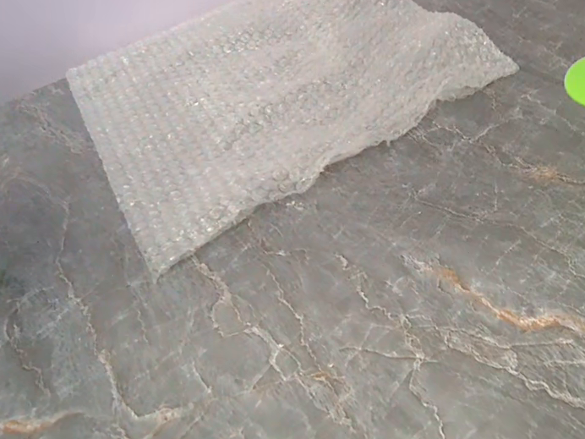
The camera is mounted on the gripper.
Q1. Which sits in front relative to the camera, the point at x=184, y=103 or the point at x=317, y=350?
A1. The point at x=317, y=350.

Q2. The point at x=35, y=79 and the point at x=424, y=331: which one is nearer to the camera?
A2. The point at x=424, y=331.

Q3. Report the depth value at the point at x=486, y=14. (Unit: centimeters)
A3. 51.2 centimeters.

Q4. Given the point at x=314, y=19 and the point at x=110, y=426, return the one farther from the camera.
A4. The point at x=314, y=19.

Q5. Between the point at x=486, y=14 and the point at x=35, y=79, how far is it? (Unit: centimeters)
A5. 46.0 centimeters.

